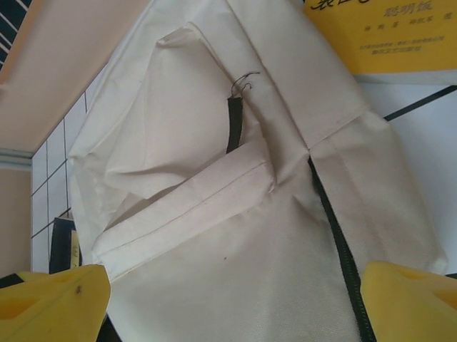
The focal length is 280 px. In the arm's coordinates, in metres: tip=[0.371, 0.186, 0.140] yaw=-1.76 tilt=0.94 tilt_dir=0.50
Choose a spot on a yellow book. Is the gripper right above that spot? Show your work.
Yellow book: pixel (388, 40)
Going straight down, the gripper lands at: (338, 257)
Offset right in the picture: about 0.038 m
Offset up in the picture: about 0.131 m
Picture right, in the arm's axes = (cos(yaw), sin(yaw)) = (cos(-1.76), sin(-1.76)) = (-0.188, -0.982)
Picture up, in the arm's axes = (-sin(yaw), cos(yaw)) = (0.982, -0.188)
Move = offset right * picture right + offset up * picture up = 0.038 * (-0.188, -0.982) + 0.131 * (0.982, -0.188) = (0.121, -0.062) m
New position = tip + move = (0.371, 0.186) + (0.121, -0.062) = (0.492, 0.124) m
Distance to move = sqrt(0.121^2 + (-0.062)^2) = 0.136 m
Lined up (within 0.02 m)? 0.136 >= 0.02, so no
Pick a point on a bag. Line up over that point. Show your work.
Bag: pixel (246, 244)
Going straight down, the gripper lands at: (338, 257)
Offset right in the picture: about -0.065 m
Offset up in the picture: about 0.008 m
Picture right, in the arm's axes = (cos(yaw), sin(yaw)) = (cos(-1.76), sin(-1.76)) = (-0.188, -0.982)
Picture up, in the arm's axes = (-sin(yaw), cos(yaw)) = (0.982, -0.188)
Move = offset right * picture right + offset up * picture up = -0.065 * (-0.188, -0.982) + 0.008 * (0.982, -0.188) = (0.020, 0.062) m
New position = tip + move = (0.371, 0.186) + (0.020, 0.062) = (0.391, 0.248) m
Distance to move = sqrt(0.020^2 + 0.062^2) = 0.065 m
Lined up already (within 0.02 m)? 0.065 >= 0.02, so no
